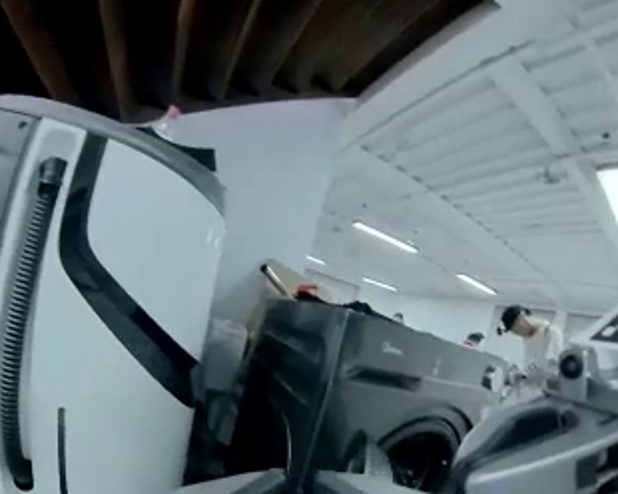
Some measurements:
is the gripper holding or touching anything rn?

nothing that I can make out

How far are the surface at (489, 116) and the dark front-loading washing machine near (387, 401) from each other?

242.8 cm

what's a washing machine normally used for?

It's used for washing clothes and other laundry.

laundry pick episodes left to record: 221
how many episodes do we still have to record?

There are 221 episodes left to record.

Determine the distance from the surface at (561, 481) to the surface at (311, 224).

213.9 cm

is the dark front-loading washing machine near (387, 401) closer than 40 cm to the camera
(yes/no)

no

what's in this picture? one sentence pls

A tilted wide-angle view of a large indoor space with a dark front-loading washing machine, a tall white unit with a ribbed black strip on the left, and a person in a dark cap in the background.

